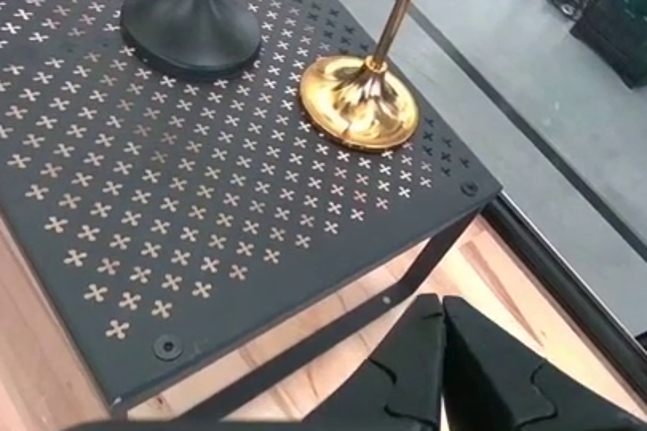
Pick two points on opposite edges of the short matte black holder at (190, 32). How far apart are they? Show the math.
Real size ≈ 5.1 cm
Edges: (136, 53), (227, 0)
Apparent size = √((227 − 136)² + (53 − 0)²) = 105 px
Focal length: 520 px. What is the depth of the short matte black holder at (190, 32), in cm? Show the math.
Depth = focal length × real size ÷ apparent size = 520 × 5.1 ÷ 105 = 25.3 cm
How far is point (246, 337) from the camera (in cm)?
19.0
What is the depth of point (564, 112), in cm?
222.7
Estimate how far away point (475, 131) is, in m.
1.923
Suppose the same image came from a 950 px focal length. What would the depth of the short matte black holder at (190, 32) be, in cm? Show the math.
Depth = focal length × real size ÷ apparent size = 950 × 5.1 ÷ 105 = 46.1 cm
